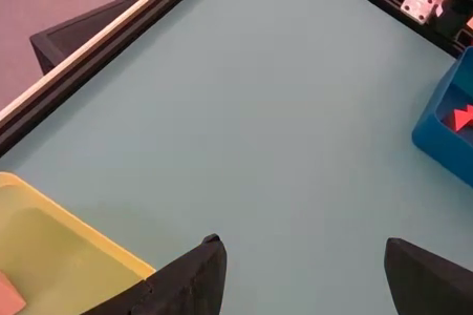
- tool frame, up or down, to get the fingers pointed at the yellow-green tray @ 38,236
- down
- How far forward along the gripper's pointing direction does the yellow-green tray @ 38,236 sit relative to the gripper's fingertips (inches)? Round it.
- 8 inches
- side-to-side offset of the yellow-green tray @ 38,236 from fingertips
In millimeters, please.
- 249 millimeters left
